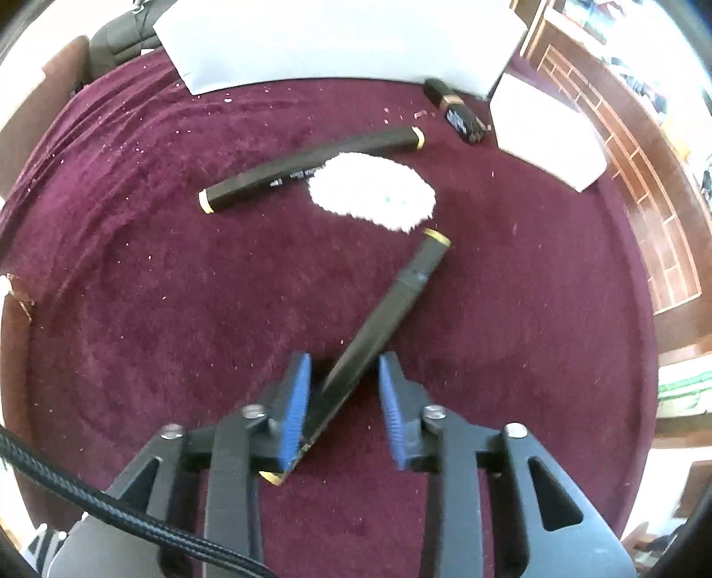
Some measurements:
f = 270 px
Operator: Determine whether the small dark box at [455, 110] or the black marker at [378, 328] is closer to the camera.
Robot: Between the small dark box at [455, 110] and the black marker at [378, 328], the lens is nearest to the black marker.
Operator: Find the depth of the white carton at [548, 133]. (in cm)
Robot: Relative to the camera, the white carton at [548, 133] sits at a depth of 13.7 centimeters.
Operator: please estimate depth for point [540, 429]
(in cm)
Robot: From the lens, point [540, 429] is about 11.5 centimeters away.
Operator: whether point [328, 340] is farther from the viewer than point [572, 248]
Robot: nope
